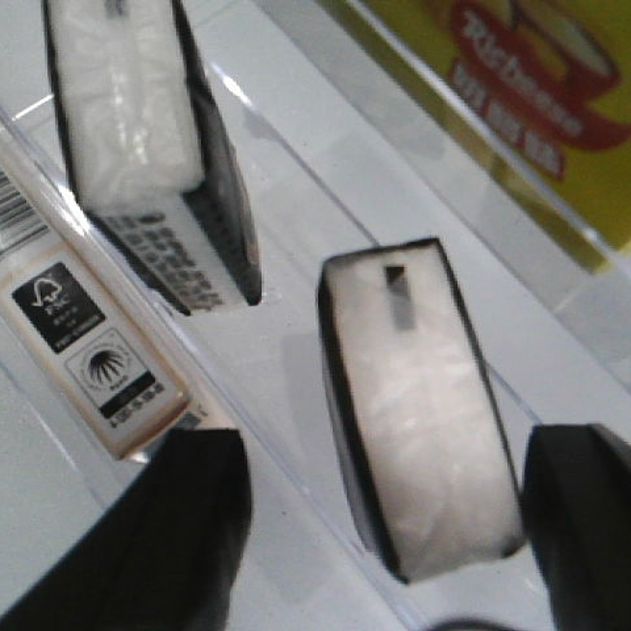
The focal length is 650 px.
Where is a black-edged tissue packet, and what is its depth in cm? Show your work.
Location: (416, 396)
Edges: (368, 249), (454, 569)
Size in the image = √((454 - 368)² + (569 - 249)²) = 331 px
True size ≈ 5.4 cm
Depth = focal length · true size / size in the image = 650 · 5.4 / 331 = 10.6 cm
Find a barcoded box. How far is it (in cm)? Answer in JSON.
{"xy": [75, 317], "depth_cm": 16.9}
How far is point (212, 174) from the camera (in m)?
0.124
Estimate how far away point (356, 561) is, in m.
0.238
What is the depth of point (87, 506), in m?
0.238
